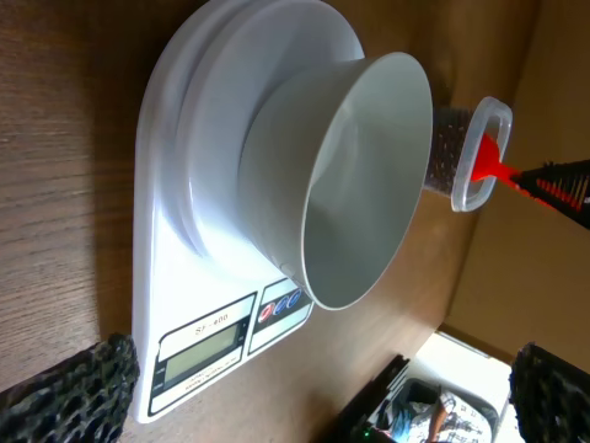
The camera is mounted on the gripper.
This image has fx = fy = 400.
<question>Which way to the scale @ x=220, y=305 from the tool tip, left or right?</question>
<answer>left</answer>
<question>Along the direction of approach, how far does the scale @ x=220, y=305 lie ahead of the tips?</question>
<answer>10.4 centimeters</answer>
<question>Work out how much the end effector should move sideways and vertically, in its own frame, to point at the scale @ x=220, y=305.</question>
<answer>6.0 centimeters to the left, 6.4 centimeters down</answer>
